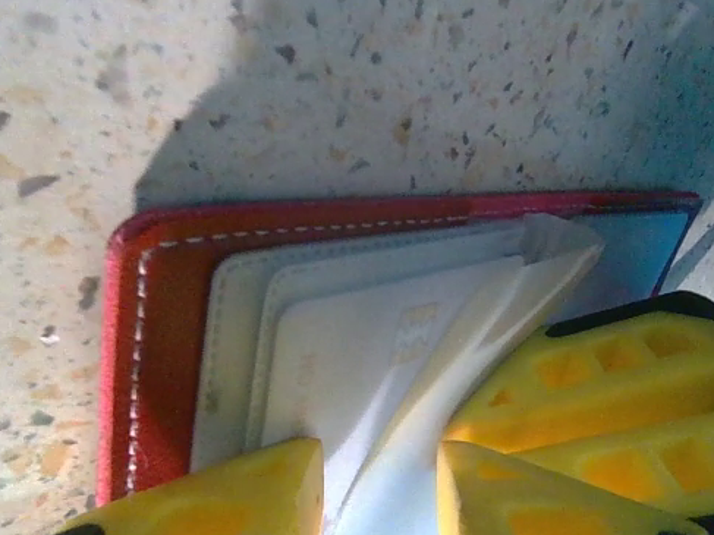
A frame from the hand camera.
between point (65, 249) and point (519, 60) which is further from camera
point (519, 60)
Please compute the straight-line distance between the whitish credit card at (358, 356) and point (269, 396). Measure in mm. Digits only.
16
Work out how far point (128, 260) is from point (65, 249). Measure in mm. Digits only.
7
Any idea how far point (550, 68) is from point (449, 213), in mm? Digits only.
31
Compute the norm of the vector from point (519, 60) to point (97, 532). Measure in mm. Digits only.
88
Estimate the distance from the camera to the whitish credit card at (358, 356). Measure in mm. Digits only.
91
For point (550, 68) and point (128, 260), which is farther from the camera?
point (550, 68)
